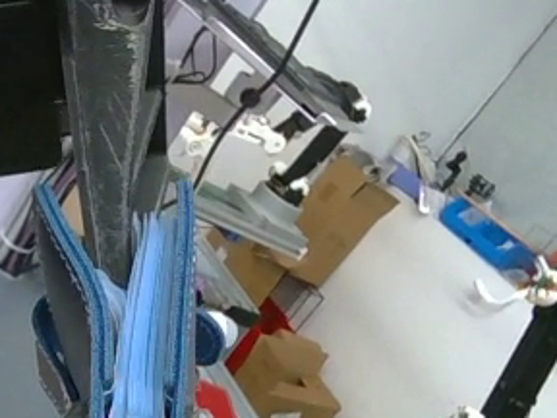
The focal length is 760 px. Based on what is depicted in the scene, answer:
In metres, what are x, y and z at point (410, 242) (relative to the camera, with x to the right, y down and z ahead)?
(0.487, 0.133, 2.908)

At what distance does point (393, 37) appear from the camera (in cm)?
278.7

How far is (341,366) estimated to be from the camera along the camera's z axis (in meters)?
2.906

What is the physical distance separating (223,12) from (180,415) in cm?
62.1

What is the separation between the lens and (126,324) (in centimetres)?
12.3

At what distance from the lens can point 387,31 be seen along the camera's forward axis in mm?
2756

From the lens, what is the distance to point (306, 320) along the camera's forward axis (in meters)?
3.067

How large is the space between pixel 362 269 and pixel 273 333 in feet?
1.577

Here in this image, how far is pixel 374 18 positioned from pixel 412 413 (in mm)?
1366

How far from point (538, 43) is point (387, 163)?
76.4 centimetres

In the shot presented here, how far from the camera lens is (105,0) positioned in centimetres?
13.5

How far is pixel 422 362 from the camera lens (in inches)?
107.10

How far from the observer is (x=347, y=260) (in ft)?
9.979

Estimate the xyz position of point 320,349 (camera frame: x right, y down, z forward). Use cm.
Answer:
(15.7, 54.3, 291.4)

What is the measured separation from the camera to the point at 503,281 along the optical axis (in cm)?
266.3

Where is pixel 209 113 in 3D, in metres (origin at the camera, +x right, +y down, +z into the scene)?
(-0.081, -0.109, 0.887)
